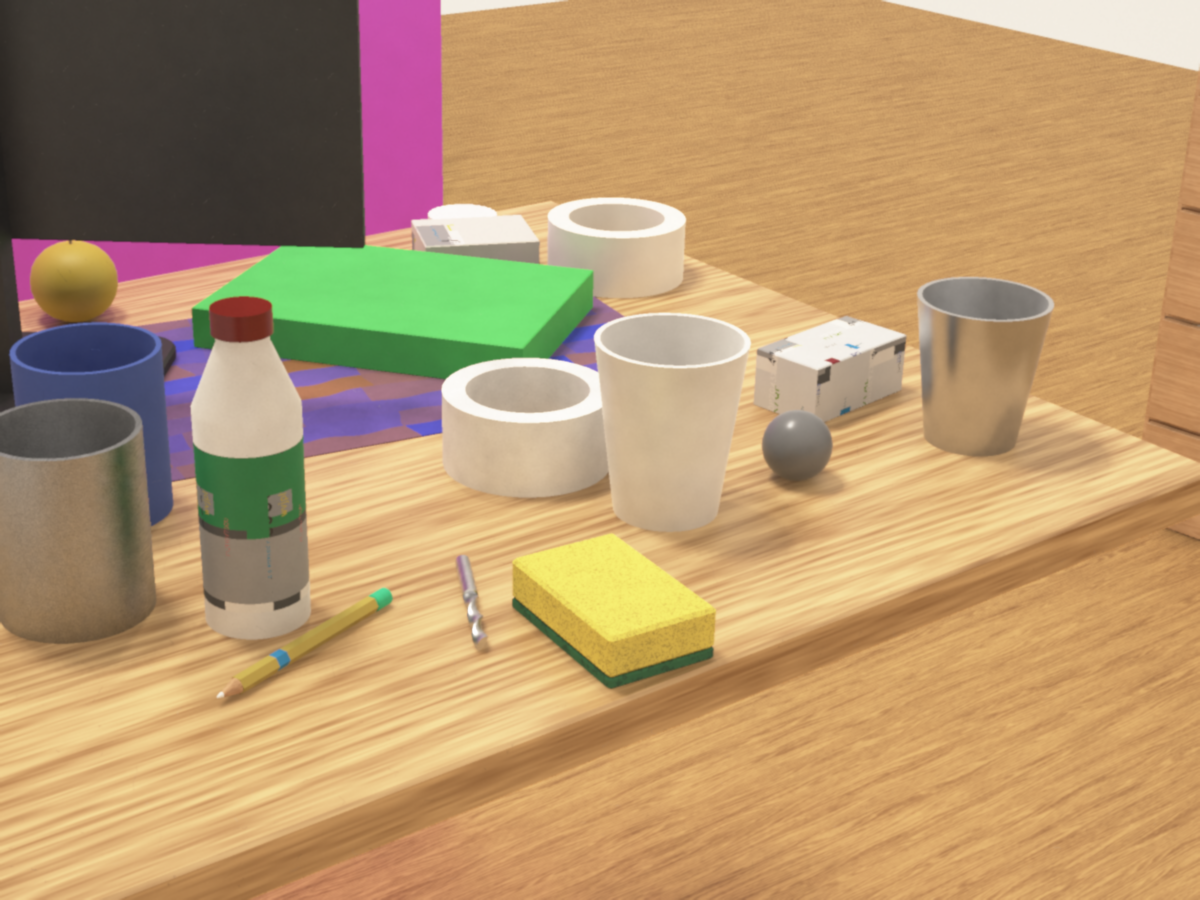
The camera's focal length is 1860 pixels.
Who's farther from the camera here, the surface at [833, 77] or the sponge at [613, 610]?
the surface at [833, 77]
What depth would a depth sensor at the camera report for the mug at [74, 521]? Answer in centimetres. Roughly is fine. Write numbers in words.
ninety centimetres
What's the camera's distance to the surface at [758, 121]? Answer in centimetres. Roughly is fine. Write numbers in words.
five hundred fifteen centimetres
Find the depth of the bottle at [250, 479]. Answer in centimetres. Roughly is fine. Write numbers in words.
ninety centimetres
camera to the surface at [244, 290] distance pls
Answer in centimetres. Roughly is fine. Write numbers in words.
one hundred thirty-three centimetres
